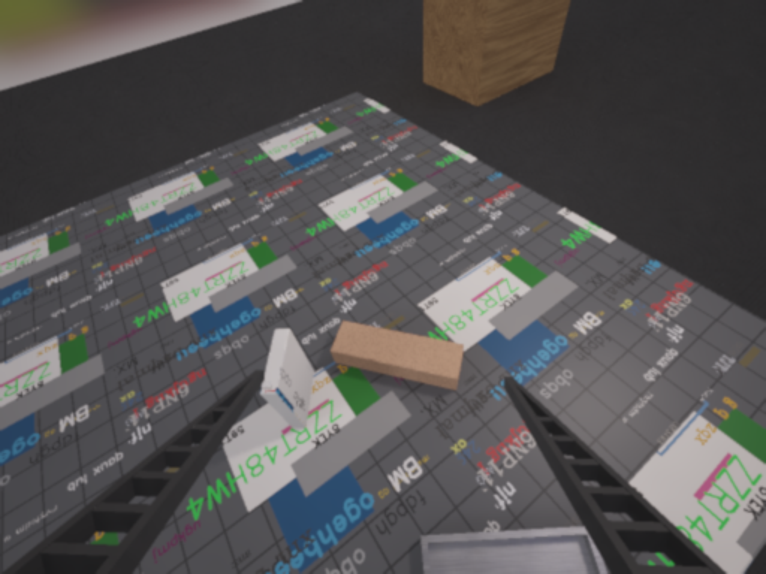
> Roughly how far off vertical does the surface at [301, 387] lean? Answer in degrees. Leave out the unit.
0
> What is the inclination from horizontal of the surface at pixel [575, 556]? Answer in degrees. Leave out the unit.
0
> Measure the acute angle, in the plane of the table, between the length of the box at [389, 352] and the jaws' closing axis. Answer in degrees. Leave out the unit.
14
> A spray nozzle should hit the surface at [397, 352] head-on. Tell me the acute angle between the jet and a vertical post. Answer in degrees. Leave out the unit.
0
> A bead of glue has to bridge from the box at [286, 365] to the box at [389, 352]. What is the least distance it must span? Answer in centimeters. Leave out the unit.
1.9
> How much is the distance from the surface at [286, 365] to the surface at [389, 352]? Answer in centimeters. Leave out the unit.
8.5
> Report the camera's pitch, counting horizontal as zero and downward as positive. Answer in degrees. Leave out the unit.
51
